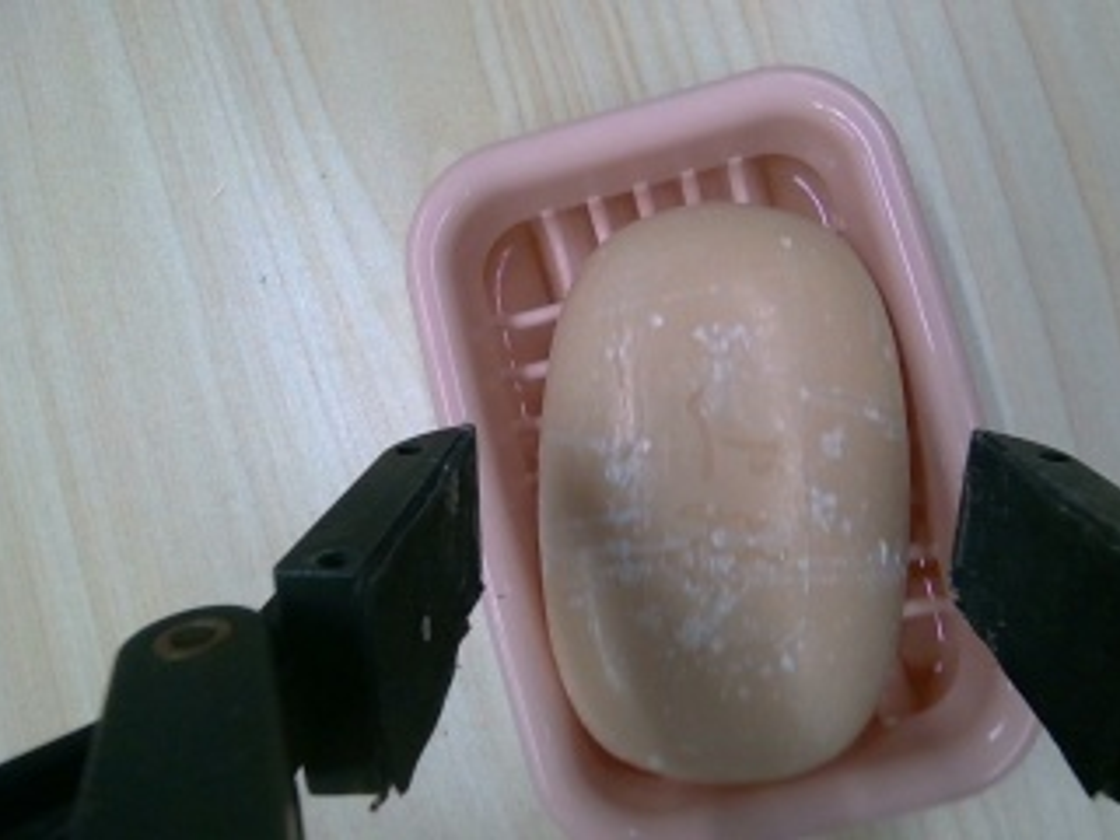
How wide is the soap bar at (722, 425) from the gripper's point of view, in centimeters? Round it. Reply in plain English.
The real-world width of the soap bar at (722, 425) is close to 6 centimeters.
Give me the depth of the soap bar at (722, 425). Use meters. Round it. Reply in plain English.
The distance from the camera to the soap bar at (722, 425) is 0.11 meters.
